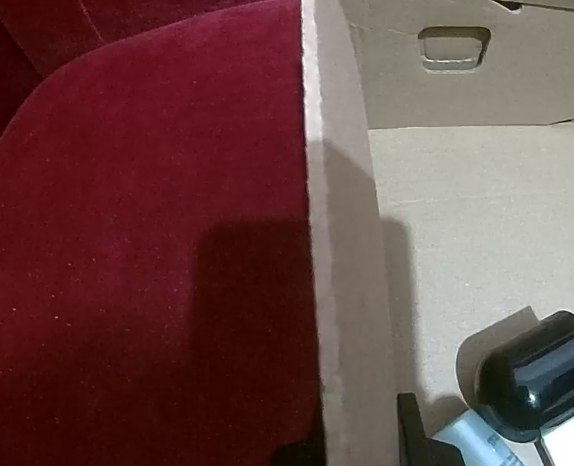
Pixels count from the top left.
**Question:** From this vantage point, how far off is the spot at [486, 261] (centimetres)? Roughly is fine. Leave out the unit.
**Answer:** 17

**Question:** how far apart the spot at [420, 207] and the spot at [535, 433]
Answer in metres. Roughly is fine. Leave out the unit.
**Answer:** 0.11

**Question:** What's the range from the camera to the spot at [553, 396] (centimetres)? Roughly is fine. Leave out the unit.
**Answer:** 11

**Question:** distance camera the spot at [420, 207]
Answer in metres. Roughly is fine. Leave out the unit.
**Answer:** 0.19

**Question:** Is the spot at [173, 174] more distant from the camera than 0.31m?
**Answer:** no

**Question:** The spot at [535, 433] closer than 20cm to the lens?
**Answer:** yes

